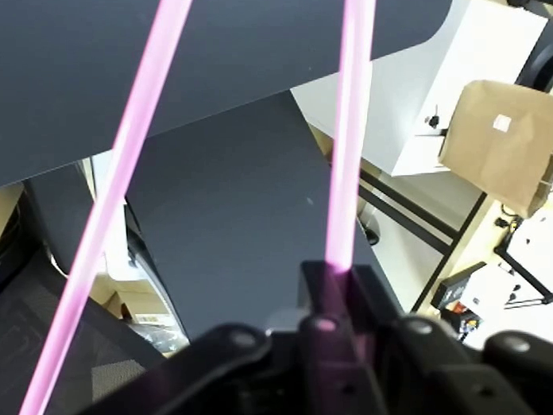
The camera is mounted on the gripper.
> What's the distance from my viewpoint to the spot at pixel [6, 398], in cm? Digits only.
91.3
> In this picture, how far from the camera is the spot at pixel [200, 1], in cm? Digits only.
67.9
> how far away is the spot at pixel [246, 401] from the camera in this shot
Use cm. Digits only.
11.7
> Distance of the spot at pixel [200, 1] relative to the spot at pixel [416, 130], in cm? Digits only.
96.1
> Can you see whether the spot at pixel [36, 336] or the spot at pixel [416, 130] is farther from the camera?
spot at pixel [416, 130]
